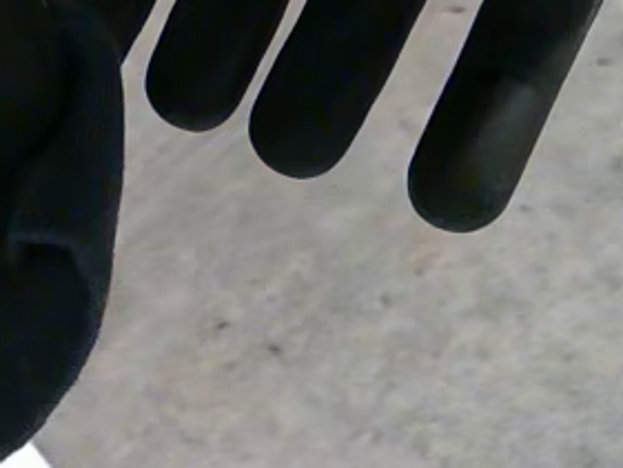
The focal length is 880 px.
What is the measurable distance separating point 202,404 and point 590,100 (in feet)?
1.033

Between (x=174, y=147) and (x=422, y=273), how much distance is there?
190 mm

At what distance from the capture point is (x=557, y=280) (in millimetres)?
560

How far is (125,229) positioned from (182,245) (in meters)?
0.044

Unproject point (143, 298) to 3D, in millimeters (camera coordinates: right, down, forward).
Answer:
(-117, 44, 597)

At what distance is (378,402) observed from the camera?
565 mm

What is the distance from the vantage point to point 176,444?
0.580 m

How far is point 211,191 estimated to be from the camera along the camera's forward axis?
0.600 metres

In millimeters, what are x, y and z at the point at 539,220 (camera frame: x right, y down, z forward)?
(140, -9, 567)

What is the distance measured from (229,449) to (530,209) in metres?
0.245

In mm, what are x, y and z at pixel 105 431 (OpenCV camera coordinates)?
(-140, 135, 587)

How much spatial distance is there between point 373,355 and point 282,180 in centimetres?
13.0

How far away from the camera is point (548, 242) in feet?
1.849

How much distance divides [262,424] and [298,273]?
0.101 metres

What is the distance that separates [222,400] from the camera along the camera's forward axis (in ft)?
1.901

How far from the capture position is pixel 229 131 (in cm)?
60.5

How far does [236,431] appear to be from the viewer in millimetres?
576

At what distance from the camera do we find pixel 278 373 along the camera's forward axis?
576 mm
